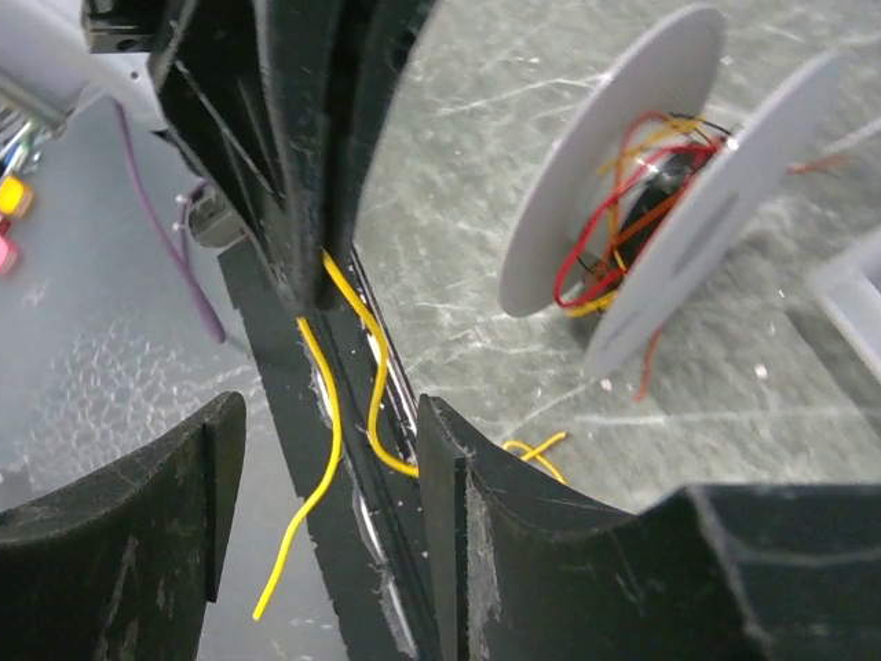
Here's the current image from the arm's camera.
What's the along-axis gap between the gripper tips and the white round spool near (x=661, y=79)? around 21.4 cm
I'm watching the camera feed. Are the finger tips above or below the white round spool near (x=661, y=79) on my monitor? below
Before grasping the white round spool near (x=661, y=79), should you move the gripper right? yep
